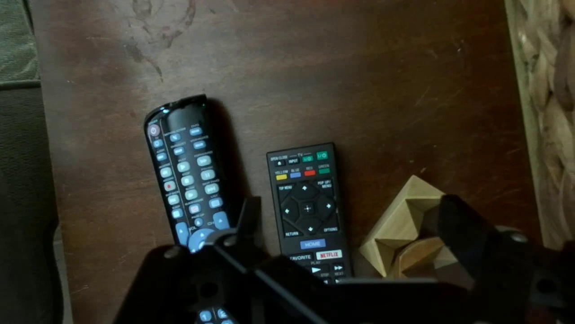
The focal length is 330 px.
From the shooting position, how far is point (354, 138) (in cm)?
22.5

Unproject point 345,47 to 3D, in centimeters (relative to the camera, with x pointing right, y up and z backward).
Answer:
(3.8, 7.9, -22.3)

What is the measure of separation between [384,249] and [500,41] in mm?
150

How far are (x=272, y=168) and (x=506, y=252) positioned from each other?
14.0 cm

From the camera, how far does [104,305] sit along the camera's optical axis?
26.4cm

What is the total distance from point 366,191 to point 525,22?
0.133 meters

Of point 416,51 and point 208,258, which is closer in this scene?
point 208,258

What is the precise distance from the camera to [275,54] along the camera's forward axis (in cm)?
23.1

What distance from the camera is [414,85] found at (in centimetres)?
21.7

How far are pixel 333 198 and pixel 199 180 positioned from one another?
0.088 meters

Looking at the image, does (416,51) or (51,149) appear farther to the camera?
(51,149)

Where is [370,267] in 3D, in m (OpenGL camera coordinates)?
(0.056, -0.071, -0.226)

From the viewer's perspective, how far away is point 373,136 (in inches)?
8.77

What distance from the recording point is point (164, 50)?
0.805 ft

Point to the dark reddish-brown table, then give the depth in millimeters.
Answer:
(359, 81), 223 millimeters

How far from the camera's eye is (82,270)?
0.266 metres

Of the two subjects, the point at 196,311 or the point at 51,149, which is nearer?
the point at 196,311

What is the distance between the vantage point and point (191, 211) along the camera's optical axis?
0.215 meters

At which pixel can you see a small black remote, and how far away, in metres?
(305, 202), 0.212 metres
